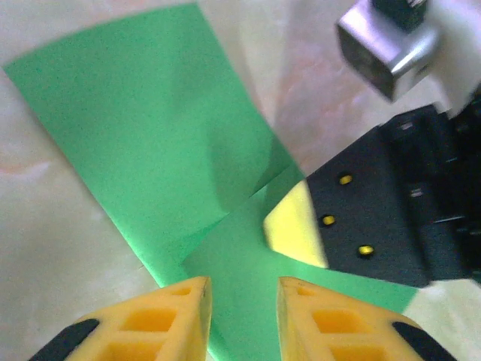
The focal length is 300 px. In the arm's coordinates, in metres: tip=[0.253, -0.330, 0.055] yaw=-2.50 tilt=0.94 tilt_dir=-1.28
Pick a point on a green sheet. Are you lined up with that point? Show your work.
Green sheet: pixel (139, 95)
Going straight down, the gripper lands at: (203, 276)
Error right in the picture ≈ -0.038 m
Error up in the picture ≈ 0.083 m
Picture right, in the arm's axes = (cos(yaw), sin(yaw)) = (cos(-2.50), sin(-2.50)) = (-0.801, -0.598)
Picture up, in the arm's axes = (-sin(yaw), cos(yaw)) = (0.598, -0.801)
Move = error right · picture right + error up · picture up = -0.038 · (-0.801, -0.598) + 0.083 · (0.598, -0.801) = (0.080, -0.044) m
New position = tip + move = (0.253, -0.330) + (0.080, -0.044) = (0.333, -0.374) m
Distance to move = √(0.080² + (-0.044)²) = 0.091 m
Lined up (within 0.02 m)? 0.091 ≥ 0.02, so no
